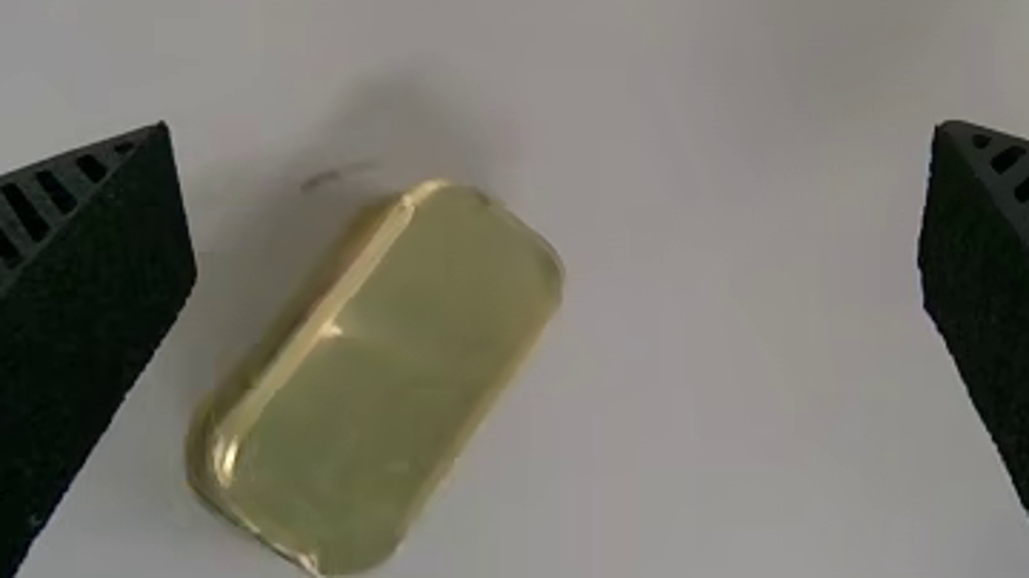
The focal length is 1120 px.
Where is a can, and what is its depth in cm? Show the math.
Position in the image: (384, 384)
Edge pixels: (258, 537), (492, 198)
Apparent span = sqrt((492 - 258)^2 + (537 - 198)^2) = 412 px
Real span ≈ 9.2 cm
Distance = focal length * real span / apparent span = 1120 * 9.2 / 412 = 25.0 cm
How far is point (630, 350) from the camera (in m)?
0.341
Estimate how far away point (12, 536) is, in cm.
9.9
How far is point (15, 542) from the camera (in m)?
0.099
